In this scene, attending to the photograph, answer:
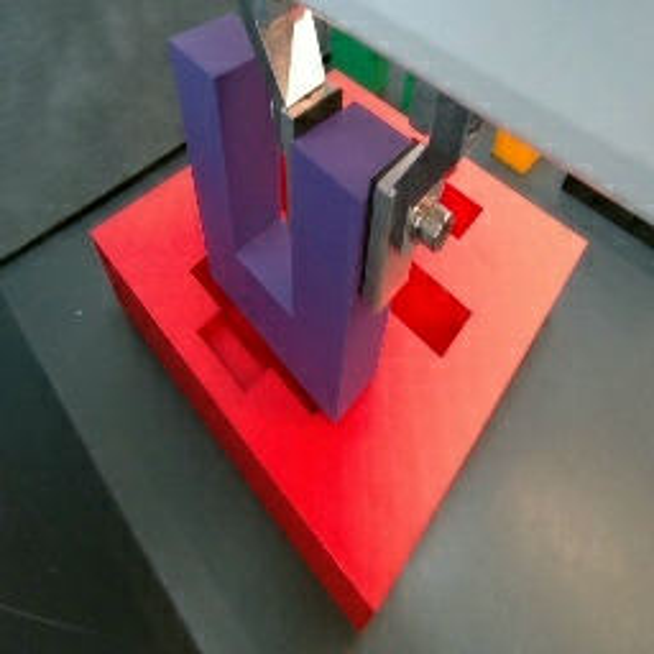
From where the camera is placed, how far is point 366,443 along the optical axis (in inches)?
7.54

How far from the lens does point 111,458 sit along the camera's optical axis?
23.7 cm

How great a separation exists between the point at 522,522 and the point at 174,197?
26.4 cm

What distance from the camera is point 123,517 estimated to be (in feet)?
0.729

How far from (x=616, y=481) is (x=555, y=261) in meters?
0.108

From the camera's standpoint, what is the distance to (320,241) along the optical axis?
0.135 metres

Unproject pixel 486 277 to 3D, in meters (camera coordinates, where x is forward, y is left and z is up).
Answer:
(0.245, -0.103, 0.024)

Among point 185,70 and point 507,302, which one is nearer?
point 185,70

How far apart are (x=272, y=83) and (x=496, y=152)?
340mm

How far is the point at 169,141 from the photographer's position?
1.204ft

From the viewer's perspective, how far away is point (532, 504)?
9.26 inches

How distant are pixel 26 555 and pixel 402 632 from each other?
16.8 cm

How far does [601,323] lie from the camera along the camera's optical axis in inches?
11.88

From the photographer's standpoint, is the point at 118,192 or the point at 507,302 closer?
the point at 507,302

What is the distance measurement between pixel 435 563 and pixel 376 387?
0.270 ft

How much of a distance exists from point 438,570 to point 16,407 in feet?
0.758

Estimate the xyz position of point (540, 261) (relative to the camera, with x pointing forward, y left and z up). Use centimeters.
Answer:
(25.3, -14.1, 3.3)

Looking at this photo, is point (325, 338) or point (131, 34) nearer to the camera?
point (325, 338)

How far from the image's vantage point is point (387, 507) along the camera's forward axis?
17.8 centimetres

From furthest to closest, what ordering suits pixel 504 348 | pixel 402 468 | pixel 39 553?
pixel 504 348 → pixel 402 468 → pixel 39 553

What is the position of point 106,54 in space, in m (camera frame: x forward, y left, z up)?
(0.334, 0.180, 0.174)

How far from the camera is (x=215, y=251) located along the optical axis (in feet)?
0.682

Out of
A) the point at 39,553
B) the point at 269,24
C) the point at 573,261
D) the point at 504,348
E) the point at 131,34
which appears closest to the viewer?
the point at 269,24
